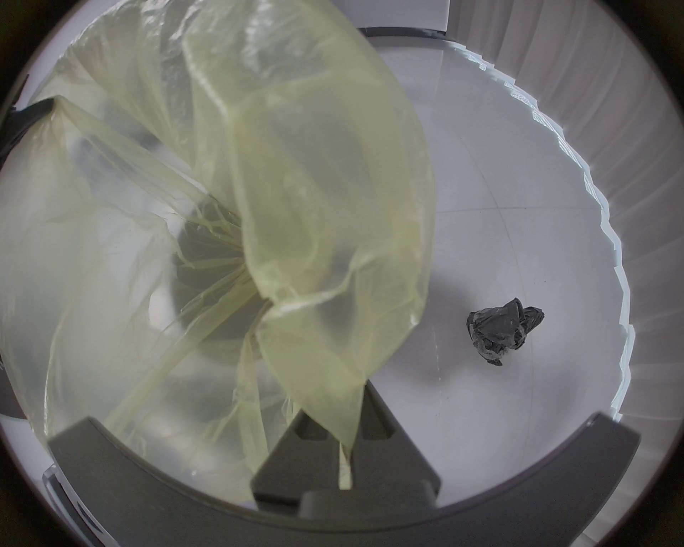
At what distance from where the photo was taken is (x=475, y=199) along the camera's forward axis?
392mm

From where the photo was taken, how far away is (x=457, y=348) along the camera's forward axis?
330 mm

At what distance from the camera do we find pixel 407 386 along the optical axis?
0.328 meters

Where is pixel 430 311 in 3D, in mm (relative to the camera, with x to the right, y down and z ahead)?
(180, 77, 355)

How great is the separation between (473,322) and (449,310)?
6.6 cm

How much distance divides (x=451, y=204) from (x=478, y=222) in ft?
0.261

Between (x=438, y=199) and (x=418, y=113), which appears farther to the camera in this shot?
(x=418, y=113)

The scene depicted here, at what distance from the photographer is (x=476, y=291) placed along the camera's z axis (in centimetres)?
34.8

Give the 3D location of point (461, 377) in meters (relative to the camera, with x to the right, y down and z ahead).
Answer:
(0.250, 0.216, 0.314)

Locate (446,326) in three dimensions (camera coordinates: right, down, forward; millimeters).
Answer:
(215, 107, 344)

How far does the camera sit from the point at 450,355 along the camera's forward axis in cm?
33.0

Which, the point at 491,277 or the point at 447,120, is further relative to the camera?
the point at 447,120

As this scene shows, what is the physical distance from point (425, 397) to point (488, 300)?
24.9cm

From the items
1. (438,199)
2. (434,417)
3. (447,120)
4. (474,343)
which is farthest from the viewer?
(447,120)

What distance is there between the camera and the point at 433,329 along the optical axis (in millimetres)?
347

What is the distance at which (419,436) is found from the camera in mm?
298

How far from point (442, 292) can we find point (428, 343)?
0.358 feet

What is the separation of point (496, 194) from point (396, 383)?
53.4cm

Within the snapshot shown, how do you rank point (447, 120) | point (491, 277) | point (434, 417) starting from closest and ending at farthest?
point (434, 417)
point (491, 277)
point (447, 120)

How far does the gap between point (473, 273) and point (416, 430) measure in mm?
362

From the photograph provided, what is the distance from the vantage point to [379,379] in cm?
33.9

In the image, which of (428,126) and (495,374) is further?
(428,126)

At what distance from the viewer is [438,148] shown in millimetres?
439
